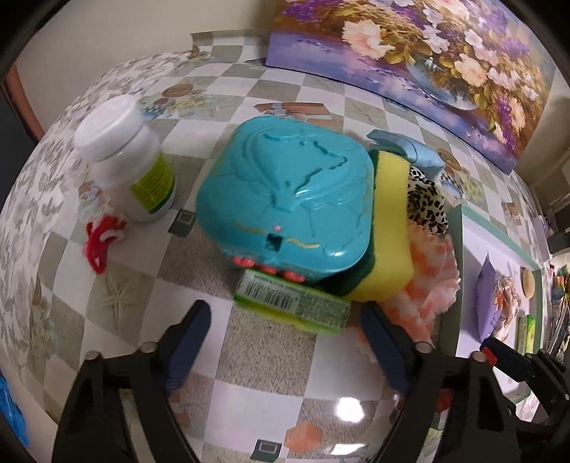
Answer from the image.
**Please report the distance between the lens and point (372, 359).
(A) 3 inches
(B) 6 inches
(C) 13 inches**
B

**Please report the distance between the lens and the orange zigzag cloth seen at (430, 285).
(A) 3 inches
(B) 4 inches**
B

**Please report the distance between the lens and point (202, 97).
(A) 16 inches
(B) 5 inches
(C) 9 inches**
C

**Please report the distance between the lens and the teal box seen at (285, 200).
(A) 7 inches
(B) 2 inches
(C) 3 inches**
C

